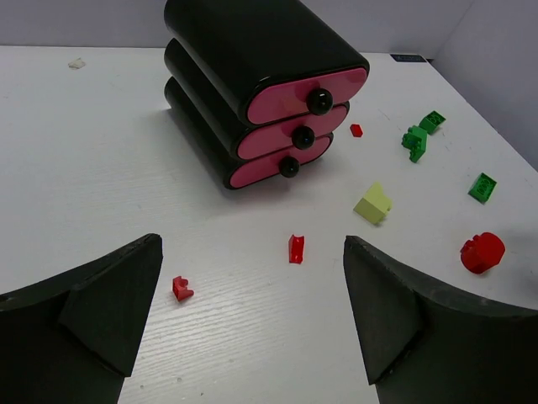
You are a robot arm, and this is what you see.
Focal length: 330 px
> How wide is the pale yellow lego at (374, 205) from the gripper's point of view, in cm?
I'd put it at 4.0 cm.
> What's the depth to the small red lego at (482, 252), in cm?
Its depth is about 46.9 cm.
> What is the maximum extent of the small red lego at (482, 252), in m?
Roughly 0.066 m.
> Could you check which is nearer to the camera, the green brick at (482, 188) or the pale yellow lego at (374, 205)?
Pretty sure it's the pale yellow lego.
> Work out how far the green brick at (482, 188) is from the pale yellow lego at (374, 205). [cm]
About 26.3 cm.
